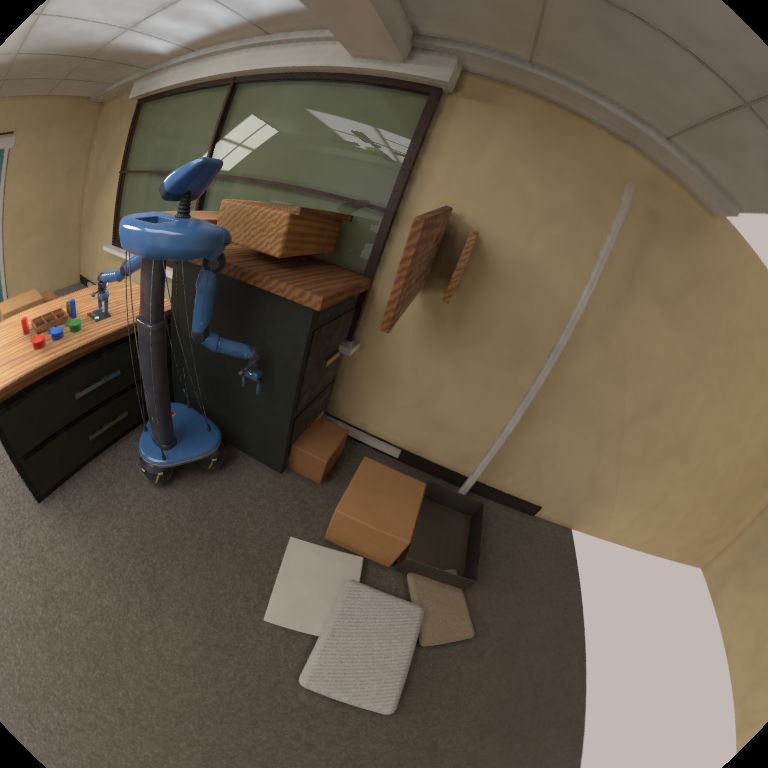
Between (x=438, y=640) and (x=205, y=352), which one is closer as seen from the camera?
(x=438, y=640)

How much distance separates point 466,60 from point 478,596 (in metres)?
3.370

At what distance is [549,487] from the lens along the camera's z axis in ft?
7.433

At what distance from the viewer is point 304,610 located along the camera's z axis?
1.246m

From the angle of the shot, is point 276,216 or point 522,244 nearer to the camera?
point 276,216

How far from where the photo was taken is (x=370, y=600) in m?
1.386

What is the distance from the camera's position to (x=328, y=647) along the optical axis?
109.3 centimetres

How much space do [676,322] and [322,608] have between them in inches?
112.12

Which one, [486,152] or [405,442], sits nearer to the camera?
[486,152]

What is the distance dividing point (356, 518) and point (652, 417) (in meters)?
2.288

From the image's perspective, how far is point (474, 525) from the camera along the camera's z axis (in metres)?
2.069

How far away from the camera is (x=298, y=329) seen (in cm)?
148.9

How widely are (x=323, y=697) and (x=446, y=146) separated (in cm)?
307.3

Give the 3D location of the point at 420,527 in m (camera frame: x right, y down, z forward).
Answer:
(0.259, 1.020, 2.020)

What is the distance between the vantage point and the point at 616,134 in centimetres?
105.9

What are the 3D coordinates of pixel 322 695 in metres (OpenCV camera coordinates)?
(-0.294, 1.490, 0.912)

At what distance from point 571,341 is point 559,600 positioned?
1.943m

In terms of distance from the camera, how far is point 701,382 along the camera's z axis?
1.486m

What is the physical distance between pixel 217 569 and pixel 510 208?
2665 mm

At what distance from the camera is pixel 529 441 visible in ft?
7.044

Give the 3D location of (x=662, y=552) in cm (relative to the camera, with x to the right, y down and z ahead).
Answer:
(331.8, 200.8, 219.4)
